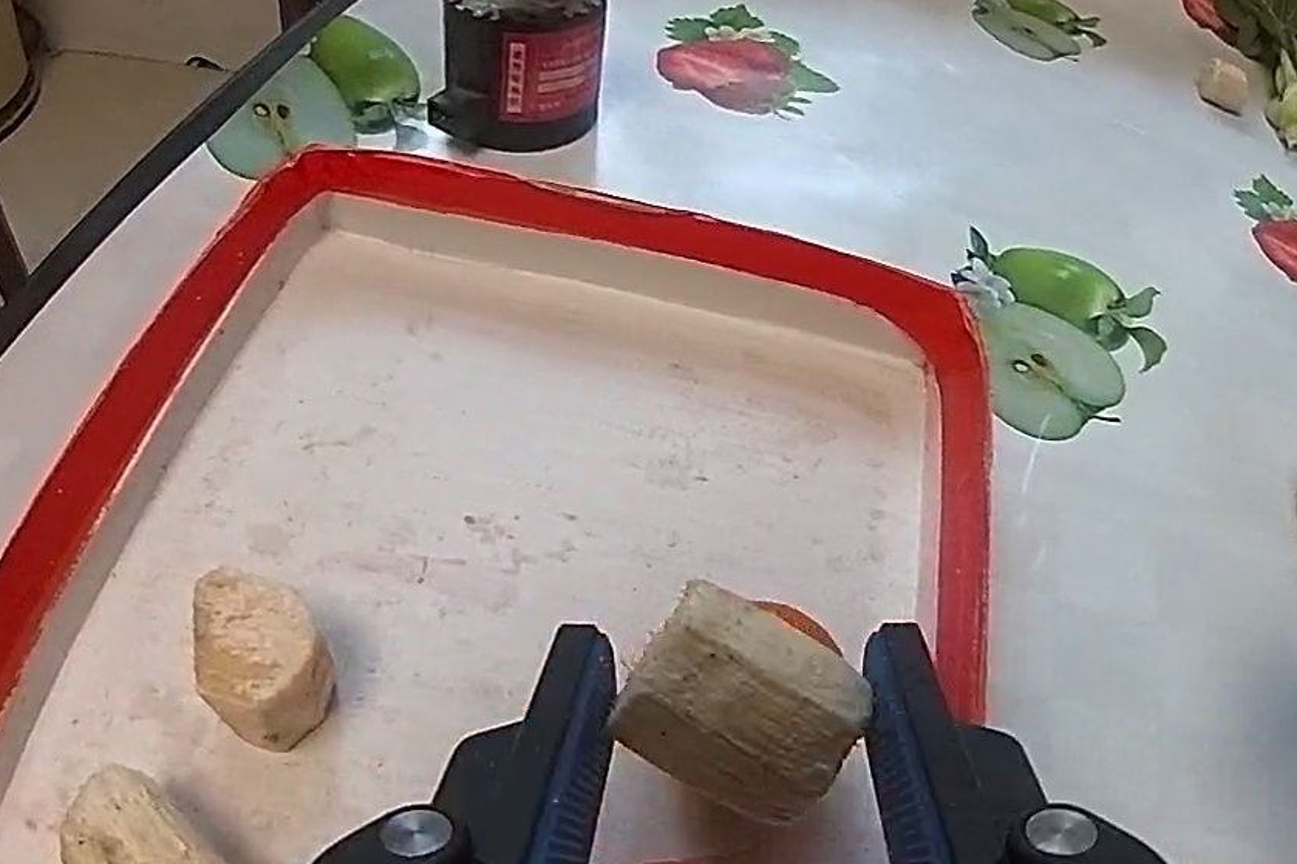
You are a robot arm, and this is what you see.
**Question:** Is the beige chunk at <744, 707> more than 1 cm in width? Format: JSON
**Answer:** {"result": true}

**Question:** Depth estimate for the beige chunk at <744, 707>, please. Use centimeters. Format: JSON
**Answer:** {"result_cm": 10.6}

